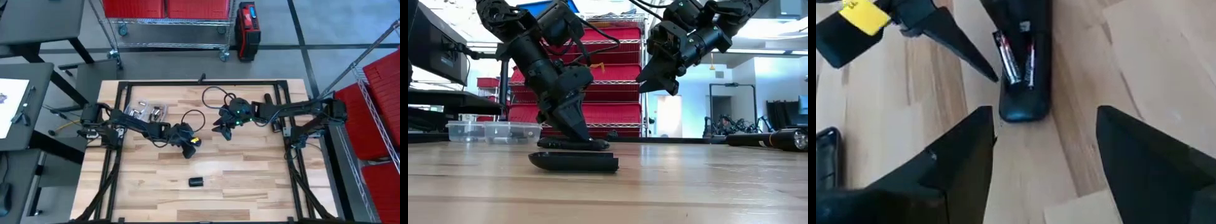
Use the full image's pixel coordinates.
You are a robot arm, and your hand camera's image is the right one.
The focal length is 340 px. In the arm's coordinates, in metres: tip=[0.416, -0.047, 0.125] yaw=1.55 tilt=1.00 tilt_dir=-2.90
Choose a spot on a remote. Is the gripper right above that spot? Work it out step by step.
Remote: pixel (1026, 44)
Where the gripper would land: (1108, 198)
Error right in the picture ≈ -0.044 m
Error up in the picture ≈ 0.115 m
Picture right, in the arm's axes = (cos(yaw), sin(yaw)) = (cos(1.55), sin(1.55)) = (0.021, 1.000)
Picture up, in the arm's axes = (-sin(yaw), cos(yaw)) = (-1.000, 0.021)
Move = error right · picture right + error up · picture up = -0.044 · (0.021, 1.000) + 0.115 · (-1.000, 0.021) = (-0.116, -0.042) m
Goal = tip + move = (0.416, -0.047) + (-0.116, -0.042) = (0.300, -0.089) m
Length of the move = √((-0.116)² + (-0.042)²) = 0.123 m
Lined up (within 0.02 m)? 0.123 ≥ 0.02, so no
